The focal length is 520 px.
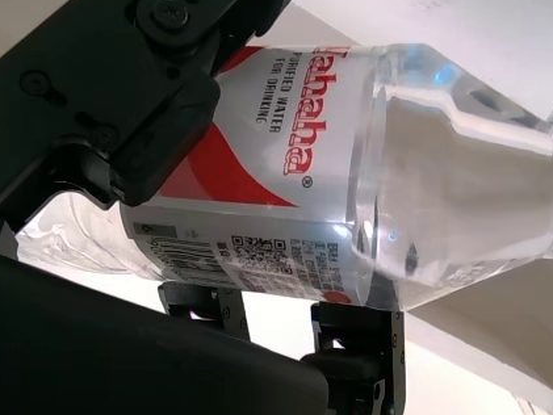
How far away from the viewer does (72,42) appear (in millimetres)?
77

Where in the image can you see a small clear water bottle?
[388, 204]

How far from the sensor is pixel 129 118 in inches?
3.02

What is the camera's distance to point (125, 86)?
78 mm

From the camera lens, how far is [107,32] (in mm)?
79

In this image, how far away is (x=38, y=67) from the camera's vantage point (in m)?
0.074

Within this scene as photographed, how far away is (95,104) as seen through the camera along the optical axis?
75 mm

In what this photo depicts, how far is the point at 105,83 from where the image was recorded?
7.7 cm

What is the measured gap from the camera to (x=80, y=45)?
3.04 inches
